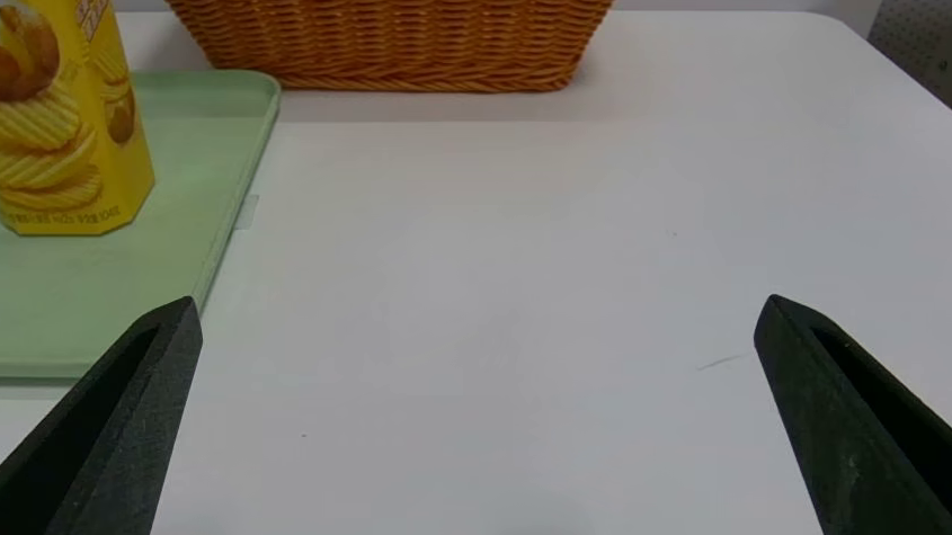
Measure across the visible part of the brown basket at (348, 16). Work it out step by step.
True span ≈ 24.6 cm
Edges: (178, 16), (603, 16)
Span in pixels = 603 − 178 = 425 px
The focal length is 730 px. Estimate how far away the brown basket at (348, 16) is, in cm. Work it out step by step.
Distance from the camera = focal length × true span / span in pixels = 730 × 24.6 / 425 = 42.3 cm
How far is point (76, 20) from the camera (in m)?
0.286
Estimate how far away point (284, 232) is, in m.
0.342
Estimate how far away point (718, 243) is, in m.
0.333
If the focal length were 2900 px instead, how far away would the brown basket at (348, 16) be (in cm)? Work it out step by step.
Distance from the camera = focal length × true span / span in pixels = 2900 × 24.6 / 425 = 167.9 cm
